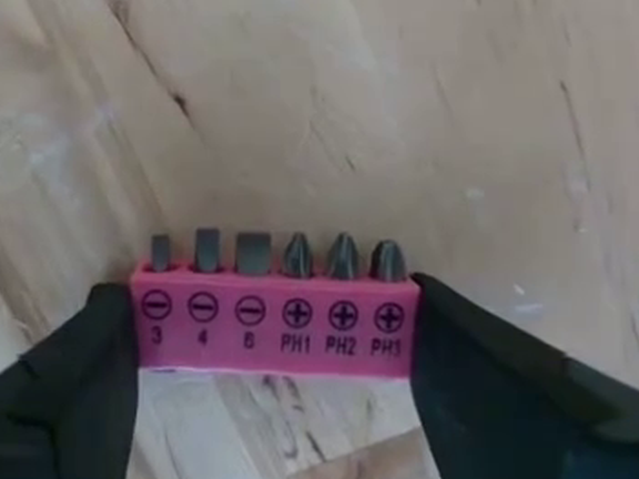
[request] Point (208,439) is how far from the camera?
[reply] 0.110 metres.
[request] Please tell me the depth of point (306,407) as seen from the camera.
[reply] 0.111 metres.
[request] distance from camera to point (110,6)?
[reply] 0.090 metres.
[request] How far back from the lens is point (59,261)?
[reply] 0.098 metres.
